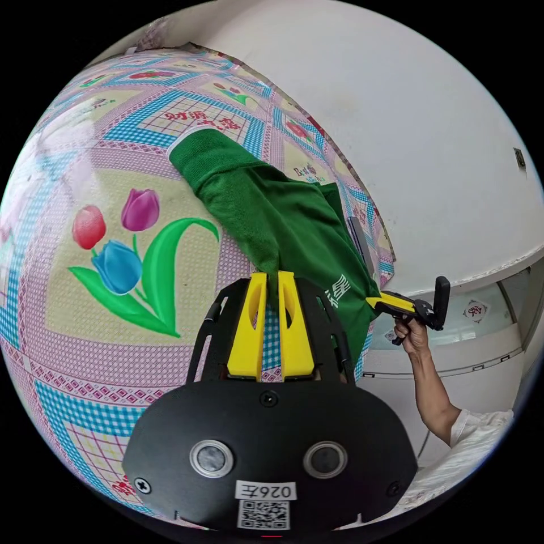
The point at (x=242, y=196) closer than the point at (x=300, y=159)? Reply YES or NO. YES
Need the closer of the point at (x=288, y=351) and the point at (x=148, y=248) to the camera. The point at (x=288, y=351) is closer to the camera.
How far off is the point at (x=148, y=248) from the point at (x=159, y=332) in m? Close to 0.077 m.
Tell me how far into the scene the point at (x=159, y=332) sits, measured from the camera. Measure in m. I'd say 0.113 m.
Estimate the distance between the camera and the point at (x=246, y=189). Measure in m. Roughly 0.162 m.
Find the real distance, not the image one, between the point at (x=300, y=159) and the point at (x=246, y=189). Measure in m. Roughly 0.287 m in a straight line.
Can you tell how far the point at (x=253, y=225) is from the camera in m? 0.162 m from the camera.
Measure the straight-line distance from the point at (x=242, y=196) to the point at (x=288, y=351). Measure in m. It's about 0.155 m.
